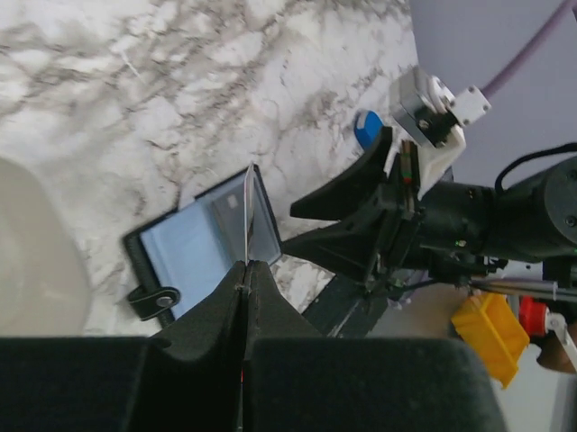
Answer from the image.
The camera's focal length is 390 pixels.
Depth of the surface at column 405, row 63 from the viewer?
670 mm
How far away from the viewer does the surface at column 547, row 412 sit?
2271 mm
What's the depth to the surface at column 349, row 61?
530 mm
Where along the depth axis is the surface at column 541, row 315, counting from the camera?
1384 mm
